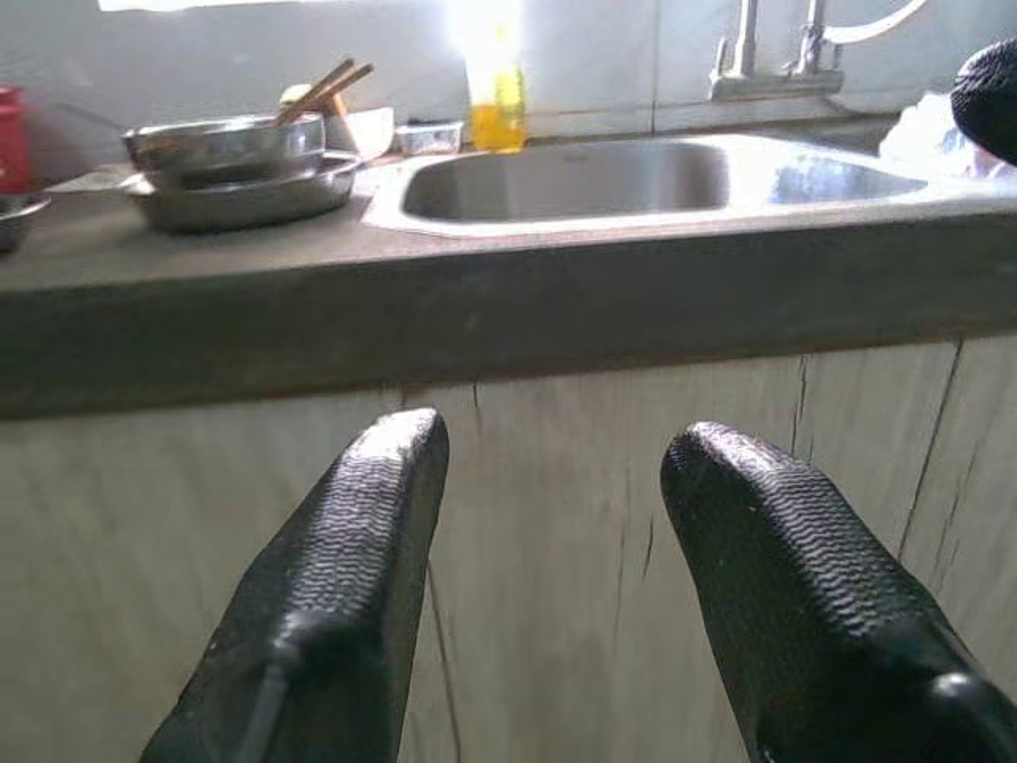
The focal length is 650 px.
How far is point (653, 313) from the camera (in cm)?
38.5
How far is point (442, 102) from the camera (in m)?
0.84
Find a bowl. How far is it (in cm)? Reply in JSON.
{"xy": [239, 150], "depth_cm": 45.8}
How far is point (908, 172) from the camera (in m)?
0.55
